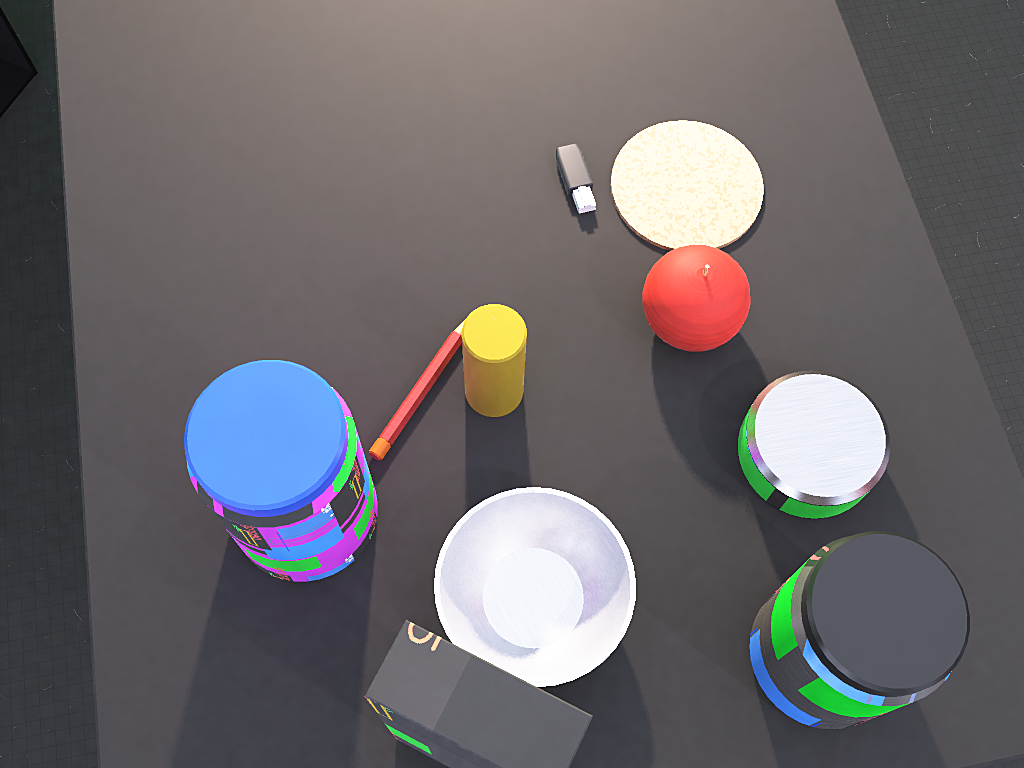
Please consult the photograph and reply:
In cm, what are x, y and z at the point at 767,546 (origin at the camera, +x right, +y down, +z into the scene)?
(15.2, 9.7, 68.3)

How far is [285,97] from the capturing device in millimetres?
804

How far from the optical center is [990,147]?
1557 millimetres

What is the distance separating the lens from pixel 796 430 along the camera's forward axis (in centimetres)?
67.5

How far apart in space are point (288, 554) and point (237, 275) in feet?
0.730

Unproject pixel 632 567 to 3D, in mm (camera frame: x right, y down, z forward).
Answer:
(67, 102, 638)

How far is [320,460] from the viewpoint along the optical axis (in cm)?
55.3

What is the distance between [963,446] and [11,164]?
4.229ft

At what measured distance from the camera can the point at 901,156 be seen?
1549mm

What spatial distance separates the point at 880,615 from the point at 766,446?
149 mm

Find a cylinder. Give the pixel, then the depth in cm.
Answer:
(494, 359), 63.5 cm

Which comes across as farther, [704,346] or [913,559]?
[704,346]

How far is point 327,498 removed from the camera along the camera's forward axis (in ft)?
1.852

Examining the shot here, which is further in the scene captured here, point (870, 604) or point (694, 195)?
point (694, 195)

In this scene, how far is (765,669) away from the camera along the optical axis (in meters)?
0.625

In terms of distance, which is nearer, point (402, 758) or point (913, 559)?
point (913, 559)

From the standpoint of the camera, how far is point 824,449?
670mm

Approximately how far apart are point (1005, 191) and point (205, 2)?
1123mm

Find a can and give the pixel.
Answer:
(813, 444)
